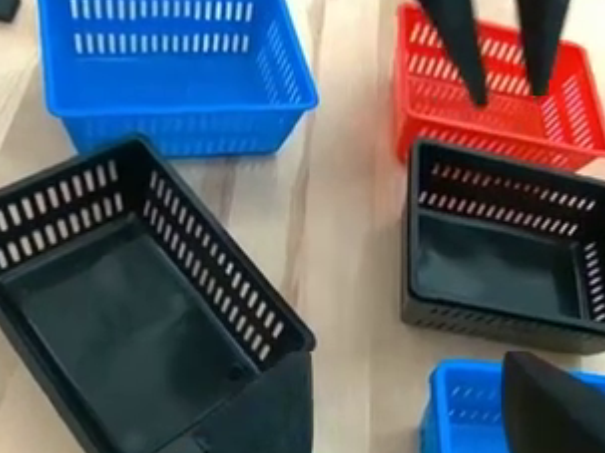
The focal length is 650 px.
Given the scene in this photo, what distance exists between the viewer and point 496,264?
16.72 inches

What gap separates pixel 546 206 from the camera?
424 millimetres

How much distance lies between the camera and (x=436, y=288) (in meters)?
0.404

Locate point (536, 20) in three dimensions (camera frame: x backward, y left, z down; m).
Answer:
(-0.262, -0.095, -0.083)

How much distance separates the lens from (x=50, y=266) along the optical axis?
1.188ft

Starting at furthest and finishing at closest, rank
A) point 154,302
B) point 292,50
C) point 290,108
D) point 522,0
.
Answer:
point 292,50, point 290,108, point 154,302, point 522,0

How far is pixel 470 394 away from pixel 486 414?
0.026 metres

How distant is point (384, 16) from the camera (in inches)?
21.57

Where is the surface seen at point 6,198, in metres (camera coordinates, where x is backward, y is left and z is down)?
(-0.326, 0.142, -0.013)

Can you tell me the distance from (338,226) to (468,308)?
10.9 cm

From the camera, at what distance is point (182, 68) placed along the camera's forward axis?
0.466 metres

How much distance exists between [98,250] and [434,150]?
203 millimetres

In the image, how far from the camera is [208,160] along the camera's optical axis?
0.427m

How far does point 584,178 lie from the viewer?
40.6cm

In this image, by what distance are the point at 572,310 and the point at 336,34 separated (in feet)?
0.907

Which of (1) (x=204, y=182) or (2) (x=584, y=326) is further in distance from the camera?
(1) (x=204, y=182)

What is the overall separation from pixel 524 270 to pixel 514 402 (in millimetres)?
351

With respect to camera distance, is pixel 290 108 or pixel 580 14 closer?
pixel 290 108

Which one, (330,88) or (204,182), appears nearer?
(204,182)

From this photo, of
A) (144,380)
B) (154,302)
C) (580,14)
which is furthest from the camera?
(580,14)

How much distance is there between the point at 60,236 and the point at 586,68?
37.7 cm

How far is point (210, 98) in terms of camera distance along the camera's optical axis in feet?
1.498

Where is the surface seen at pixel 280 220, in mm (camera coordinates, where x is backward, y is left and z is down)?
(-412, 13, -3)
